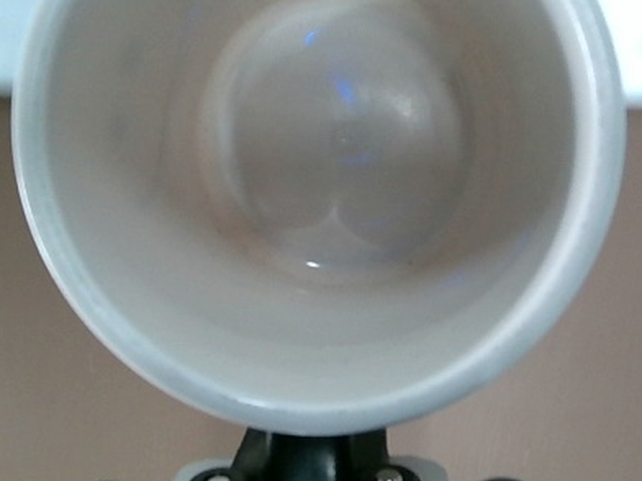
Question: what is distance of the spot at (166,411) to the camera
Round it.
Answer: about 28 centimeters

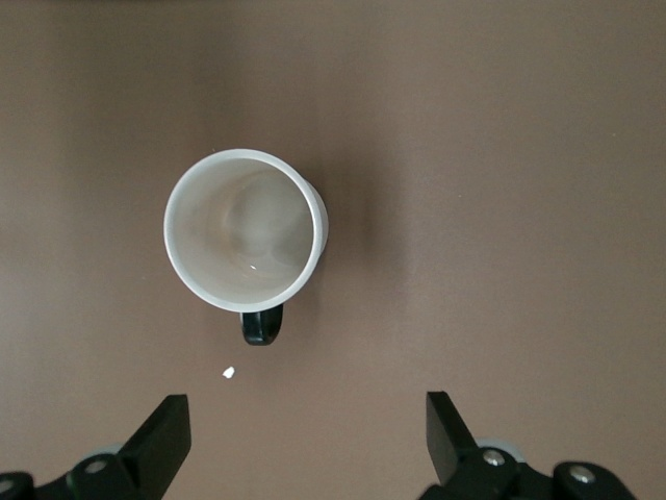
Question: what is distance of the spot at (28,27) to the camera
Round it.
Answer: about 32 centimeters

